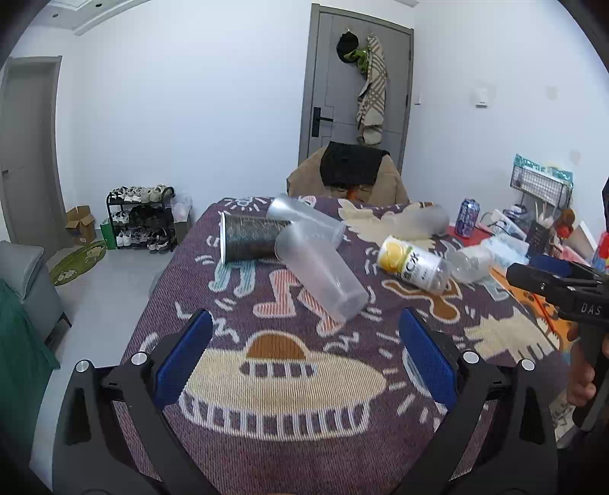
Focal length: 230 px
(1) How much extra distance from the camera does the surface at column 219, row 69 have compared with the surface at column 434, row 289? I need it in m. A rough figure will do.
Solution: 1.0 m
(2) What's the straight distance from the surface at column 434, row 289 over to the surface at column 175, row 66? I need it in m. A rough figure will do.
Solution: 2.1 m
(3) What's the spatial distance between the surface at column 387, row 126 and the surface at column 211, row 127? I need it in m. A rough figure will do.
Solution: 1.4 m
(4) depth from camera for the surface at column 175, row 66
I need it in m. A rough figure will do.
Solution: 1.2 m
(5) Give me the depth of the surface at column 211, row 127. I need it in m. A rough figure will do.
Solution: 1.5 m
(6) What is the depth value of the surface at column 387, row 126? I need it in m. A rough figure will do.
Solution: 1.7 m
